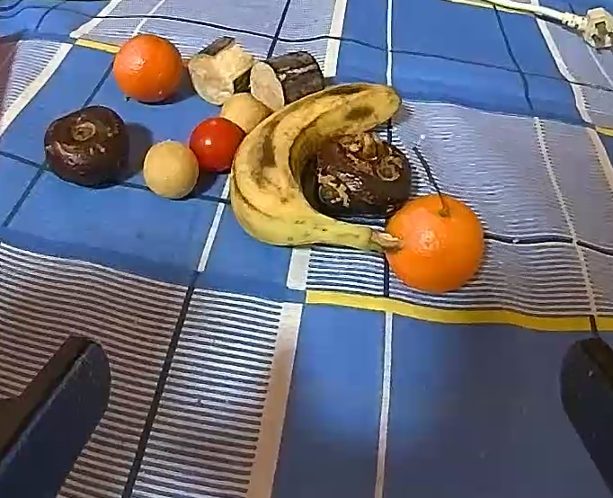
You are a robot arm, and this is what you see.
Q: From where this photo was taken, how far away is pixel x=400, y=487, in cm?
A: 17.0 cm
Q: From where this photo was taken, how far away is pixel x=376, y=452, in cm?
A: 17.9 cm
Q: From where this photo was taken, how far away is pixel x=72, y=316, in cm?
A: 20.2 cm
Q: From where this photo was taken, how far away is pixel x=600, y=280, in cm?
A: 23.5 cm
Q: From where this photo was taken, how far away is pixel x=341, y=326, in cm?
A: 21.3 cm
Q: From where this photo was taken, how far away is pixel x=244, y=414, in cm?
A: 18.5 cm
